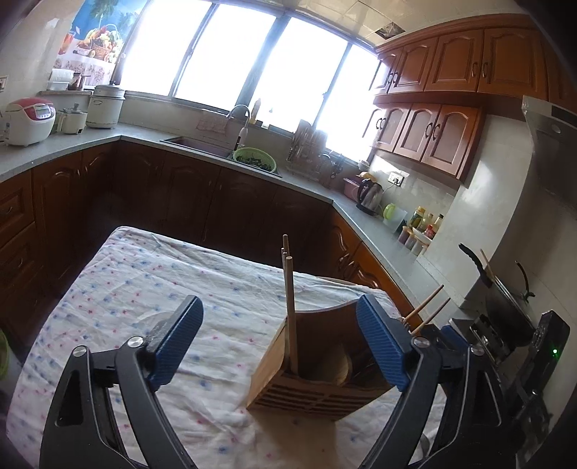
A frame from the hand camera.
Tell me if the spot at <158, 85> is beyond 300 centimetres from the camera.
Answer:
nope
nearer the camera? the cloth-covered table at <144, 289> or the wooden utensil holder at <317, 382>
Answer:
the wooden utensil holder
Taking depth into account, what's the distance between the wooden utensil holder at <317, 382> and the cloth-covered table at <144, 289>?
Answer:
31.2 centimetres
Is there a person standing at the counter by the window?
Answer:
No, nobody is standing there.
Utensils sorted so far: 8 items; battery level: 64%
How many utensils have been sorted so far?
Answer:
So far, 8 items have been sorted.
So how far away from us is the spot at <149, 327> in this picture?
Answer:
27.3 centimetres
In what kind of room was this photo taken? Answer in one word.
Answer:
Kitchen
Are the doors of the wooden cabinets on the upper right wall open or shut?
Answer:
Shut
